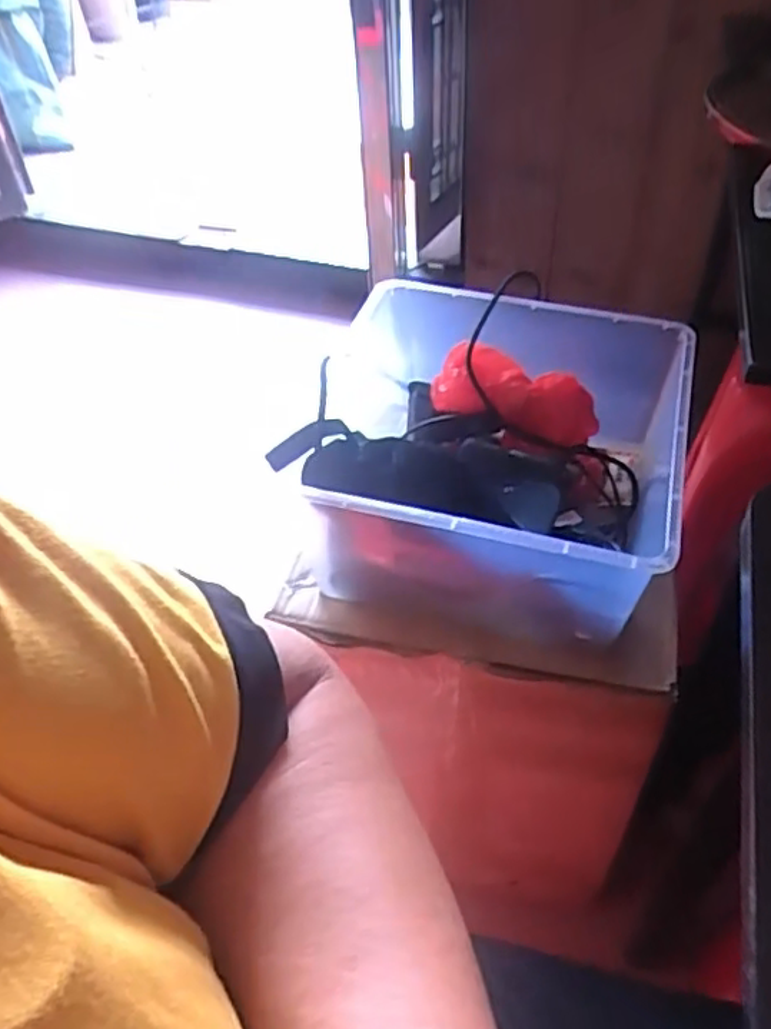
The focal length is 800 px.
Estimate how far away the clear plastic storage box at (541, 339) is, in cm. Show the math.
Edges: (299, 489), (680, 551)
Real size ≈ 33.4 cm
Size in the image = √((680 − 299)² + (551 − 489)²) = 386 px
Depth = focal length × real size / size in the image = 800 × 33.4 / 386 = 69.2 cm
